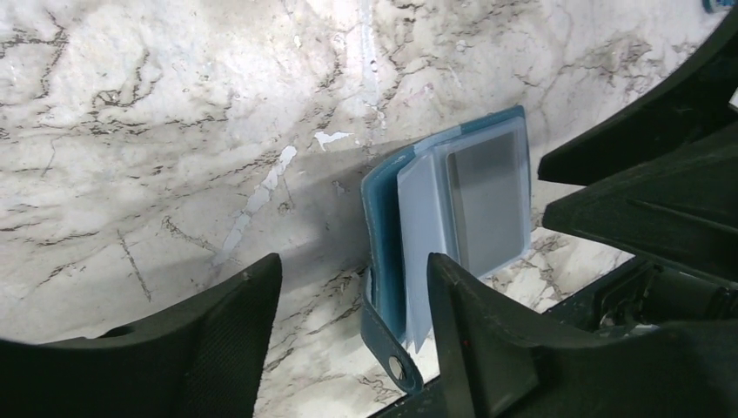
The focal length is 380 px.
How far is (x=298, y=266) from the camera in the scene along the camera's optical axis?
0.188 metres

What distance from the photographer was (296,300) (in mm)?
192

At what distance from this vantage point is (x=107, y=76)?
5.20 inches

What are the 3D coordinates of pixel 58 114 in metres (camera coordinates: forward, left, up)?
(0.127, 0.107, 0.034)

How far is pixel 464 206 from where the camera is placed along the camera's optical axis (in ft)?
0.731

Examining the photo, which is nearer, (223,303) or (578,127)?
(223,303)

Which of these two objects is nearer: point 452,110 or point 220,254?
point 220,254

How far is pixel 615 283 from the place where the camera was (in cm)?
37.6

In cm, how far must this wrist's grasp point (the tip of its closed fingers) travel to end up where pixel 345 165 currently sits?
6.0

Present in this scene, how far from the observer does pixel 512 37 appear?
23.5 cm

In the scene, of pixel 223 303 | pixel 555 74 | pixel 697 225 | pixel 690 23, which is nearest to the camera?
pixel 223 303

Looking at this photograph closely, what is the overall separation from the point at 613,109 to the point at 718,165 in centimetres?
20.1

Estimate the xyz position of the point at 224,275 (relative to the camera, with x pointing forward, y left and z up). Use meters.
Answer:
(0.170, 0.067, -0.028)

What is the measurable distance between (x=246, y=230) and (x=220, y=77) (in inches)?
2.59

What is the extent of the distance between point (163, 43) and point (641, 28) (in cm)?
36.2

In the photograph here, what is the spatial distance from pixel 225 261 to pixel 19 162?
7.8cm

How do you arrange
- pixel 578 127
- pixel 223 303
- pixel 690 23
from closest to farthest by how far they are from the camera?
pixel 223 303
pixel 578 127
pixel 690 23

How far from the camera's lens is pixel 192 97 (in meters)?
0.148

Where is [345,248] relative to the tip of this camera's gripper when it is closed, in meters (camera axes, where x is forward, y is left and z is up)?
(0.052, 0.007, 0.000)

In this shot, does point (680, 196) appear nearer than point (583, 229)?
Yes

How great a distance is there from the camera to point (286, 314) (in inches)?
7.52

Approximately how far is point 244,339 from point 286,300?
3.42 inches

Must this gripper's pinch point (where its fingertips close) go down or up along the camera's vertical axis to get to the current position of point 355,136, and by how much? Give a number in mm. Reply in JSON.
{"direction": "up", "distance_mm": 58}

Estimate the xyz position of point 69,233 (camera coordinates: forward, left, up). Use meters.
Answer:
(0.136, 0.110, -0.007)

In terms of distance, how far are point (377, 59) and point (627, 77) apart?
25.4cm

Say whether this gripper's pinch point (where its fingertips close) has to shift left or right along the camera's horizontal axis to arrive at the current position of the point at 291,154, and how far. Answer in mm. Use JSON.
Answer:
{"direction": "left", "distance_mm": 30}

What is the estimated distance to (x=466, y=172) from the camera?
21.8 centimetres
